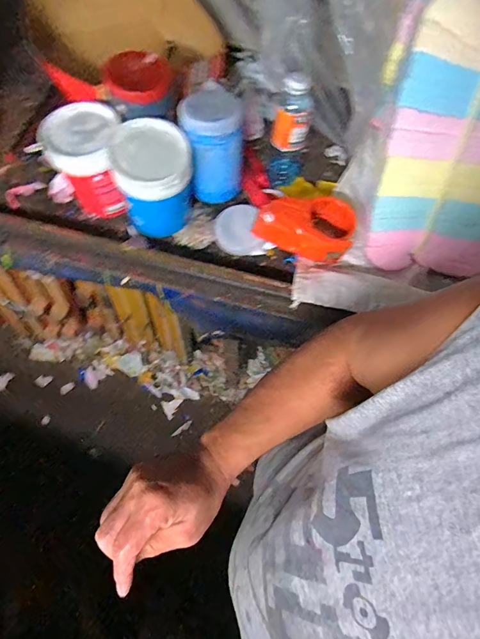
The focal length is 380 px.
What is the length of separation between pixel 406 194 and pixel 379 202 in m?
0.037

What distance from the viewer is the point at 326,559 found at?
283 millimetres

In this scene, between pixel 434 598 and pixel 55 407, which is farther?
pixel 55 407

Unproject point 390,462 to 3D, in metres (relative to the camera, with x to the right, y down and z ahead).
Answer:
(0.099, 0.095, 0.248)

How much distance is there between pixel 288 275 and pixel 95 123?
0.373 metres

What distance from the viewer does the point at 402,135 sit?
1.616 ft

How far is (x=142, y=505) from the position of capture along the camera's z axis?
0.344 m

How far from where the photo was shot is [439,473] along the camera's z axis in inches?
8.59

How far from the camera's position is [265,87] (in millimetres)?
729

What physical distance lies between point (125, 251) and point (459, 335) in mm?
504

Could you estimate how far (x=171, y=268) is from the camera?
61.5 centimetres

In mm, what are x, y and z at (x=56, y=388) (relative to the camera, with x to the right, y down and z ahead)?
(-727, 274, 1483)

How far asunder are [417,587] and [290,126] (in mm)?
571

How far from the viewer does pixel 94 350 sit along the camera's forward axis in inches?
58.64

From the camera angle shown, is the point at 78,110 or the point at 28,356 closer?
the point at 78,110

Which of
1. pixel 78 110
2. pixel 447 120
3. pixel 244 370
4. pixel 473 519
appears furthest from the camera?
pixel 244 370

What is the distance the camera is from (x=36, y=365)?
147.2 centimetres

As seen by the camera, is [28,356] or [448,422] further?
[28,356]

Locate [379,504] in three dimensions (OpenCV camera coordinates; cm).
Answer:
(9.2, 12.2, 24.7)

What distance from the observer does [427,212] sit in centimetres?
55.3

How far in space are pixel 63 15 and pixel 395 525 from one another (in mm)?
1027

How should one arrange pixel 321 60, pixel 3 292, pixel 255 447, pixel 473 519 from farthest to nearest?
pixel 3 292
pixel 321 60
pixel 255 447
pixel 473 519

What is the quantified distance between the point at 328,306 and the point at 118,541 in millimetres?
390
